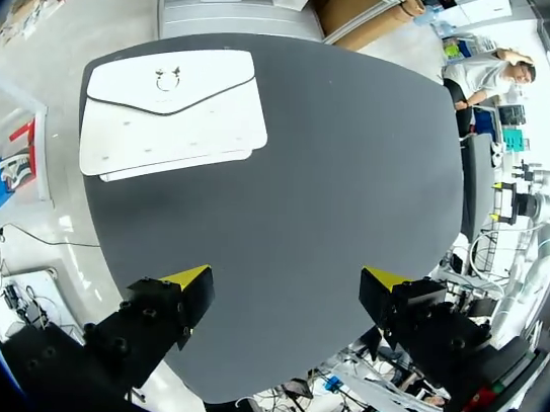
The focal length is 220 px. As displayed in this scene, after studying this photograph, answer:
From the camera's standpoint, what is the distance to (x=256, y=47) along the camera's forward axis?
27.5 centimetres

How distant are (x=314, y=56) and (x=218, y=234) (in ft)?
1.141

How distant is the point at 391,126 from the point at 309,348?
1.767ft

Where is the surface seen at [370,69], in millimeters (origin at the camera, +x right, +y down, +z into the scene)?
(213, -310, 379)

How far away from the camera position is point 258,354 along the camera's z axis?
0.341 meters

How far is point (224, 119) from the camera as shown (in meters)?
0.196

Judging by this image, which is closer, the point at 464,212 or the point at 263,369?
the point at 263,369

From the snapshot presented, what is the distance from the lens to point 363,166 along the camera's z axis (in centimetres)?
38.8

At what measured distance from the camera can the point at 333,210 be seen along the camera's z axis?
1.206 ft

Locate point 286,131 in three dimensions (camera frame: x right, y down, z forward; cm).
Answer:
(1.6, -11.4, 31.4)

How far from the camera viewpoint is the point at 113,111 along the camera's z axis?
0.149m

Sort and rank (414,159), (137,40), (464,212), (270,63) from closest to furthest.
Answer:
(270,63) → (414,159) → (137,40) → (464,212)

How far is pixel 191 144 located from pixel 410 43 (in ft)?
10.496

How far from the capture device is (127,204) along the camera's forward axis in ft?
0.763

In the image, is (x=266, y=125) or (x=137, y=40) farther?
(x=137, y=40)

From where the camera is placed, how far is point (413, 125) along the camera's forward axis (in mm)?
464

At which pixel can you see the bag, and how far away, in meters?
(170, 107), 0.172 meters

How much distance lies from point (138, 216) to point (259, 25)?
3.857ft
